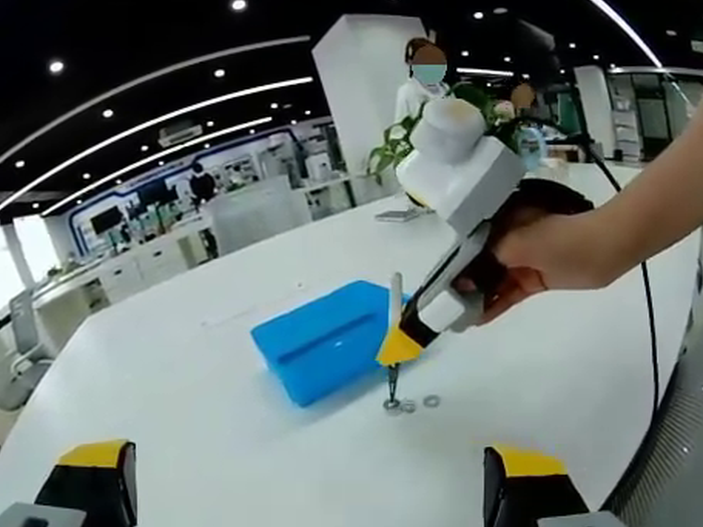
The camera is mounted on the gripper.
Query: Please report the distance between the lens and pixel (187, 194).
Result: approximately 15.3 ft
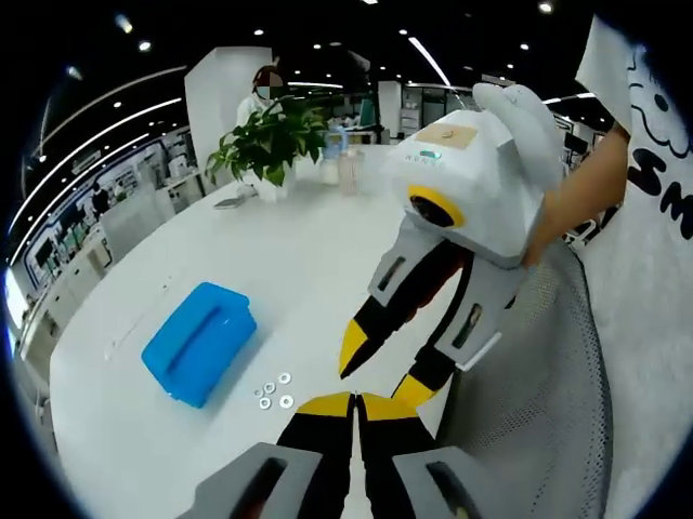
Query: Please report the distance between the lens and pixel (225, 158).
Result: approximately 1.7 ft
